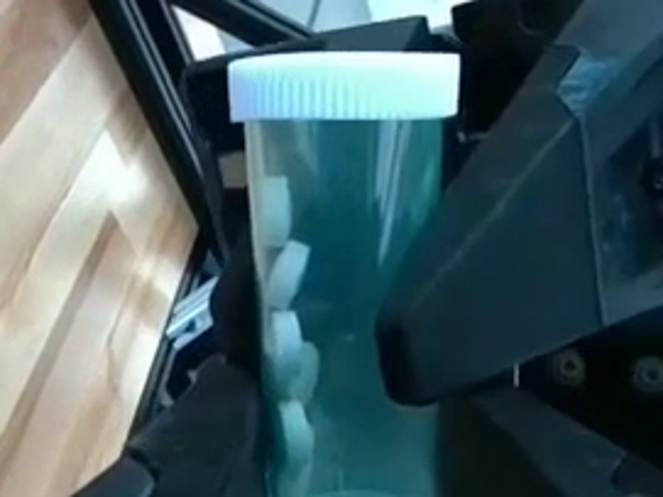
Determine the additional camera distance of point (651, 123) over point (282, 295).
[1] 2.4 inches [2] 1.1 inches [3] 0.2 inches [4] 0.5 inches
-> [2]
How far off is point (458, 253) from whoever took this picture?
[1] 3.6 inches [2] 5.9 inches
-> [1]
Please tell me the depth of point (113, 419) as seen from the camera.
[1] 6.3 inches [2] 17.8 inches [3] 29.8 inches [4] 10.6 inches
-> [2]
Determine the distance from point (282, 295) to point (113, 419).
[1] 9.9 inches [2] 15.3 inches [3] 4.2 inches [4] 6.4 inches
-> [2]
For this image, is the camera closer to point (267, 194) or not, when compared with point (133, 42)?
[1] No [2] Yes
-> [2]
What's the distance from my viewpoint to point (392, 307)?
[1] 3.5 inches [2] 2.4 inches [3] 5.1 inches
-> [1]
